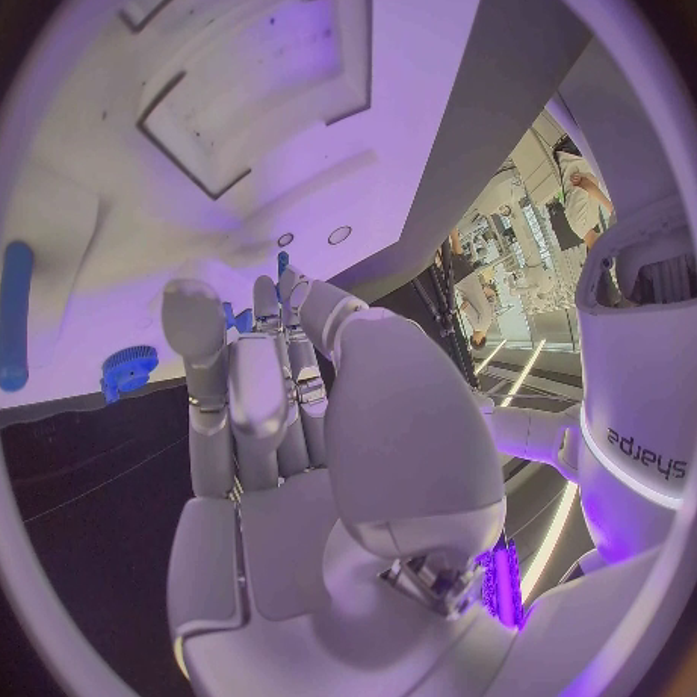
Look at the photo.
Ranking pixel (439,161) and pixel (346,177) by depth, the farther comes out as pixel (439,161).
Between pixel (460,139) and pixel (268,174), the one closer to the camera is pixel (268,174).
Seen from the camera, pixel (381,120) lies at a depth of 80 millimeters.
